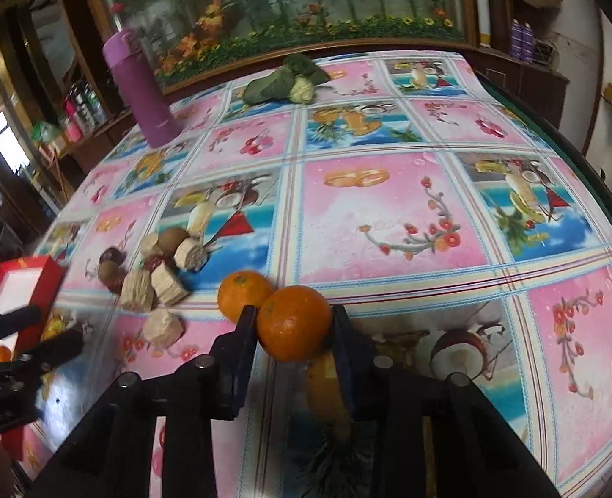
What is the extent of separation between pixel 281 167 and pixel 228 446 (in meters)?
0.224

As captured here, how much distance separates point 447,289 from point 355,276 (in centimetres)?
5.5

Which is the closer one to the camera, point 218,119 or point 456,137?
point 456,137

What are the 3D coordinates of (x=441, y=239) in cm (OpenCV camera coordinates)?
(8.9, -0.6, 15.4)

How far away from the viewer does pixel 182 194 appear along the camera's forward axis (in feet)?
0.803

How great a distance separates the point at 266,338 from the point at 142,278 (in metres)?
0.113

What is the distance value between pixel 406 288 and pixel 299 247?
0.241 ft

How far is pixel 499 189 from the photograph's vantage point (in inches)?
6.75

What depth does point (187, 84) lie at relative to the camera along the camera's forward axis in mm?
990

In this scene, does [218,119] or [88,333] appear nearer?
[88,333]

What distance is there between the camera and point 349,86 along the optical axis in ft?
1.182

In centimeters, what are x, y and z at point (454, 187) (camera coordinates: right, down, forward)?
(12.0, -4.8, 18.1)

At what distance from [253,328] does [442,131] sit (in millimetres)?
273

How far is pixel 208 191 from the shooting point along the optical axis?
235 millimetres

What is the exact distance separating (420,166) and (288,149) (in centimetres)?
13.3

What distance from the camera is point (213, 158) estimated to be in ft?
0.922

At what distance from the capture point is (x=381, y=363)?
0.075 m

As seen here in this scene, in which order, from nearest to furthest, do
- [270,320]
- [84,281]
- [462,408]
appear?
[462,408] < [270,320] < [84,281]

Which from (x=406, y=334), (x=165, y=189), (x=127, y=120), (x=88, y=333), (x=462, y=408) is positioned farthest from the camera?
(x=127, y=120)

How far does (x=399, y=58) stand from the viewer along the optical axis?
0.359 m

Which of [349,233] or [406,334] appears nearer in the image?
[406,334]

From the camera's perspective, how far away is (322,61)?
394mm

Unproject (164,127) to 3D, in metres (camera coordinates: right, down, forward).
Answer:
(-0.233, -0.204, 0.354)
